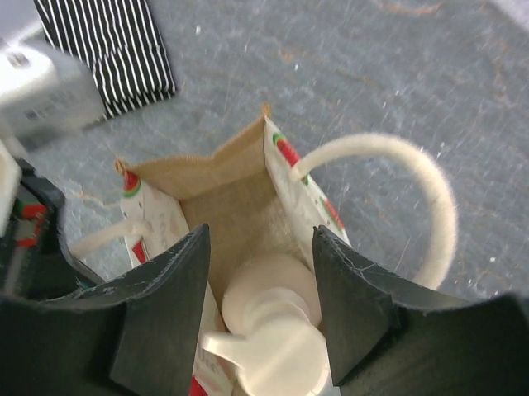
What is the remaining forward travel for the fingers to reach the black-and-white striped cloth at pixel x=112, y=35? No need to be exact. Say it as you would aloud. Thirty-five centimetres
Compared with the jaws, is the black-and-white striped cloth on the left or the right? Left
